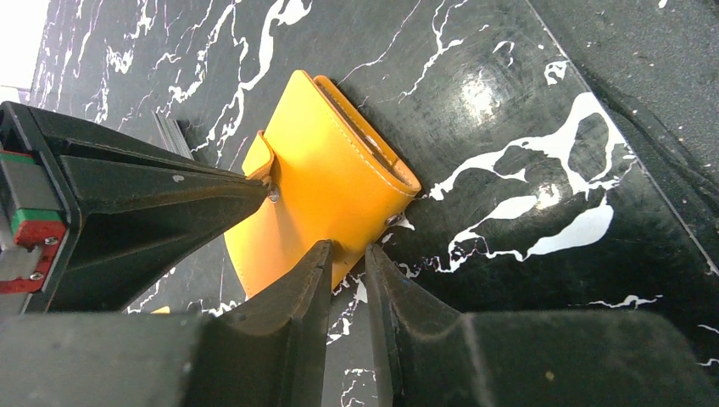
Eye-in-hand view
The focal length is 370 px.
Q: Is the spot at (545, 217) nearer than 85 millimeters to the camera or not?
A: no
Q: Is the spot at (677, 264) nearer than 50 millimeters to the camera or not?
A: no
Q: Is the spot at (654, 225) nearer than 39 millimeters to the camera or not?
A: no
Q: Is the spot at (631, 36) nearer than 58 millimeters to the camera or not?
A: no
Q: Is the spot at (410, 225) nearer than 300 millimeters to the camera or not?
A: yes
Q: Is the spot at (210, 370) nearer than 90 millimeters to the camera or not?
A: yes
